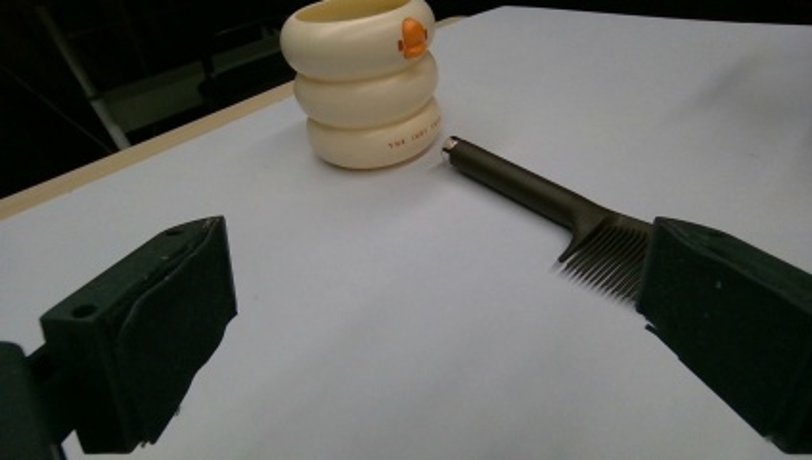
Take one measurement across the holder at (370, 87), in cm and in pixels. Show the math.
Real size ≈ 9.6 cm
Edges: (294, 87), (437, 80)
Size in the image = √((437 − 294)² + (87 − 80)²) = 143 px
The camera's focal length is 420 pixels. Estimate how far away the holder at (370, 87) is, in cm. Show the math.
Depth = focal length × real size ÷ size in the image = 420 × 9.6 ÷ 143 = 28.2 cm
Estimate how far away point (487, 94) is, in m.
0.374
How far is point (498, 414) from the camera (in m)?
0.153
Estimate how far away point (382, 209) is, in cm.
25.7
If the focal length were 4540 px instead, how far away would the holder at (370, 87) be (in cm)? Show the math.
Depth = focal length × real size ÷ size in the image = 4540 × 9.6 ÷ 143 = 304.8 cm
